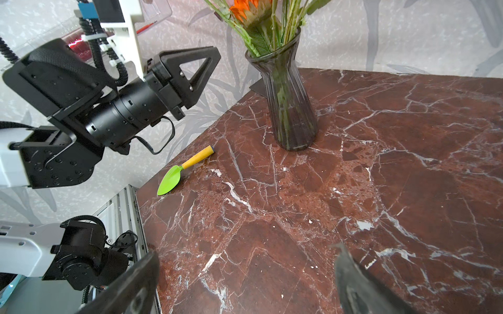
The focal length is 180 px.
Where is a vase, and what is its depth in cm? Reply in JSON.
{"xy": [294, 123], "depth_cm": 37.4}
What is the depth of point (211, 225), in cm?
38.6
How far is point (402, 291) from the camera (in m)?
0.212
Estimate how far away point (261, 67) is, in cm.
30.9
